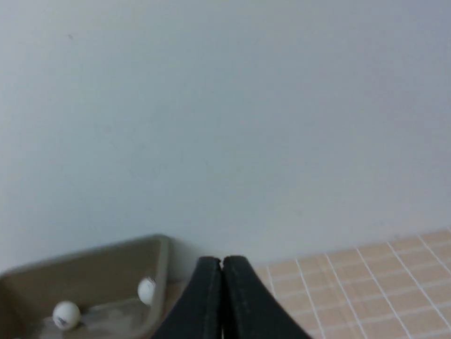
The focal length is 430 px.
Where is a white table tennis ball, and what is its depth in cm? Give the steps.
Location: (143, 297)
Endpoints: (142, 302), (149, 277)
Apparent span = sqrt((149 - 142)^2 + (302 - 277)^2) = 26 px
Physical span ≈ 3.8 cm
Distance = focal length * physical span / apparent span = 430 * 3.8 / 26 = 62.8 cm
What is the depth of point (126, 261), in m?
0.689
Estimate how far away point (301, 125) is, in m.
0.597
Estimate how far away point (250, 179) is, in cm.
63.7
